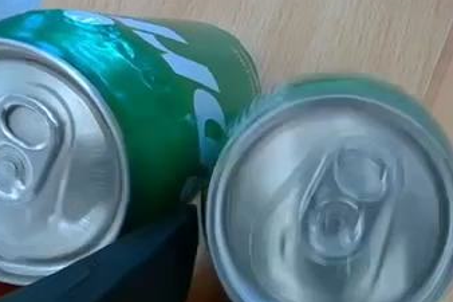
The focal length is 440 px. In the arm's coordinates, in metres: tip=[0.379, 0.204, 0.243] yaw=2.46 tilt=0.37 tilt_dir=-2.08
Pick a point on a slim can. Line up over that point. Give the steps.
Slim can: at (338, 204)
Spot straight below the gripper: (326, 222)
Offset right in the picture ~ 0.002 m
Offset up in the picture ~ 0.007 m
Picture right, in the arm's axes = (cos(yaw), sin(yaw)) = (cos(2.46), sin(2.46)) = (-0.777, 0.630)
Picture up, in the arm's axes = (-sin(yaw), cos(yaw)) = (-0.630, -0.777)
Move = offset right * picture right + offset up * picture up = 0.002 * (-0.777, 0.630) + 0.007 * (-0.630, -0.777) = (-0.006, -0.004) m
New position = tip + move = (0.379, 0.204) + (-0.006, -0.004) = (0.373, 0.200) m
Length of the move = sqrt((-0.006)**2 + (-0.004)**2) = 0.007 m
Lined up already (within 0.02 m)? 0.007 < 0.02, so yes
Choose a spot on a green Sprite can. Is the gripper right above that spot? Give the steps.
Green Sprite can: at (66, 113)
Spot straight below the gripper: (326, 222)
Offset right in the picture ~ -0.055 m
Offset up in the picture ~ 0.027 m
Picture right, in the arm's axes = (cos(yaw), sin(yaw)) = (cos(2.46), sin(2.46)) = (-0.777, 0.630)
Picture up, in the arm's axes = (-sin(yaw), cos(yaw)) = (-0.630, -0.777)
Move = offset right * picture right + offset up * picture up = -0.055 * (-0.777, 0.630) + 0.027 * (-0.630, -0.777) = (0.026, -0.056) m
New position = tip + move = (0.379, 0.204) + (0.026, -0.056) = (0.405, 0.148) m
Length of the move = sqrt(0.026**2 + (-0.056)**2) = 0.062 m
Lined up (within 0.02 m)? 0.062 >= 0.02, so no
